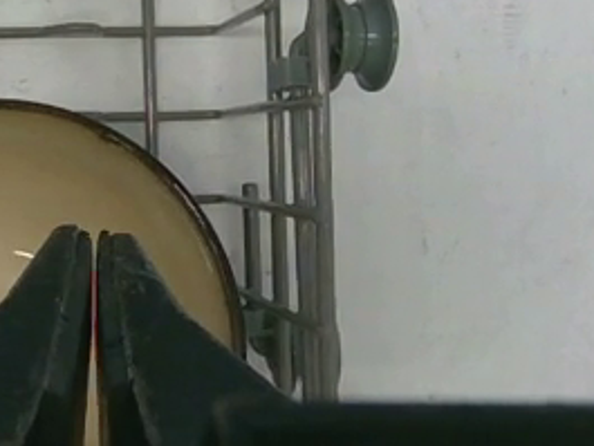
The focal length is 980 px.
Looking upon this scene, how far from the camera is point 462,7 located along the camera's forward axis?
36.5 centimetres

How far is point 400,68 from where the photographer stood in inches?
14.08

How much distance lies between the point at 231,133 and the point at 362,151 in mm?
48

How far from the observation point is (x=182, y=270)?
259 mm

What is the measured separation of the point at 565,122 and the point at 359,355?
0.12m

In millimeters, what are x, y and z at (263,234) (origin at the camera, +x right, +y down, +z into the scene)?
(-13, 4, 343)

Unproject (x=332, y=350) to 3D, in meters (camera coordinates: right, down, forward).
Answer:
(0.008, 0.033, 0.264)

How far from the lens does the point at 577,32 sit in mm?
381

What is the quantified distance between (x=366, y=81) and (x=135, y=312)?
182 millimetres

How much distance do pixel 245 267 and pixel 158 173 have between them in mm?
89

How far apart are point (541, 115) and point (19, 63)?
19.2cm

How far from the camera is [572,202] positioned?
384mm

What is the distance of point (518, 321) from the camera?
0.38m

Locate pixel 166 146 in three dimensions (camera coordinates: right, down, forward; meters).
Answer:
(-0.045, -0.026, 0.329)

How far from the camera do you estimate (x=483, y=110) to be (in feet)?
1.21

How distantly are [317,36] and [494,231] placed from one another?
14.5 centimetres

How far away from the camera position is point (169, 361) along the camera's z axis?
92mm

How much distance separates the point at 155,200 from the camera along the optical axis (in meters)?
0.26
